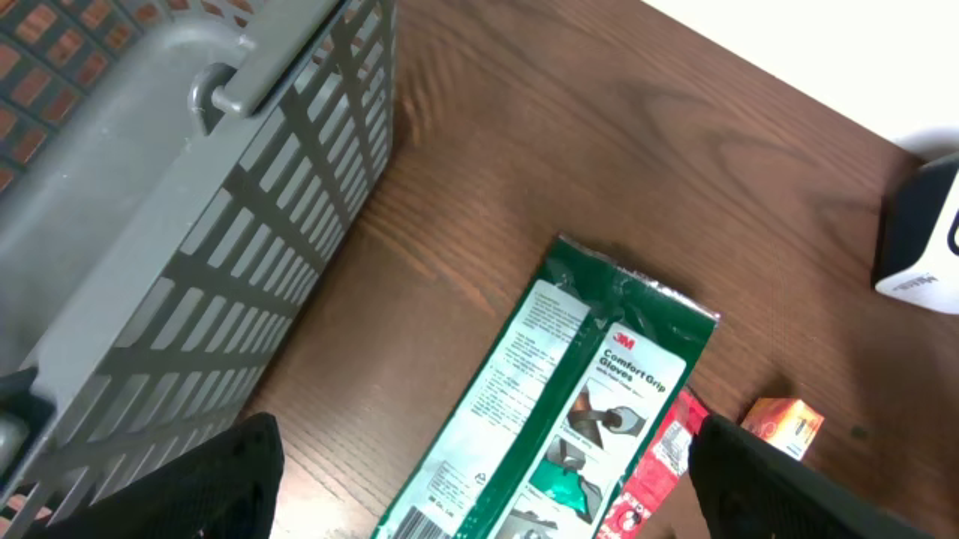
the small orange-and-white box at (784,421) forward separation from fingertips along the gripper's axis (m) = 0.20
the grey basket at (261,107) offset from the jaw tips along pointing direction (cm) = 11
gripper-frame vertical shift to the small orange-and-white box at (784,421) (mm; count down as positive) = 183
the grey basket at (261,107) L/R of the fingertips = left
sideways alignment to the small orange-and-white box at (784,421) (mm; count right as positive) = 222
